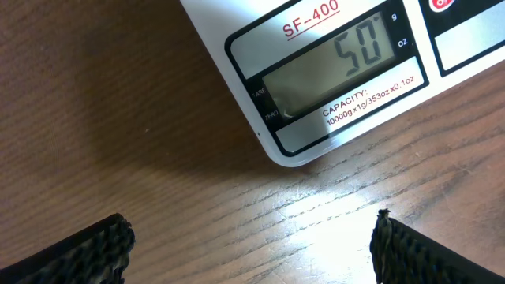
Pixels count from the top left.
Please state the horizontal and vertical adjustment that aligns the gripper's axis with the display located at x=339, y=68. Reply in plain English.
Answer: Slide 36 mm to the right and 54 mm up.
depth from camera for the display located at x=339, y=68
Reply in plain English.
Answer: It's roughly 103 mm from the lens.
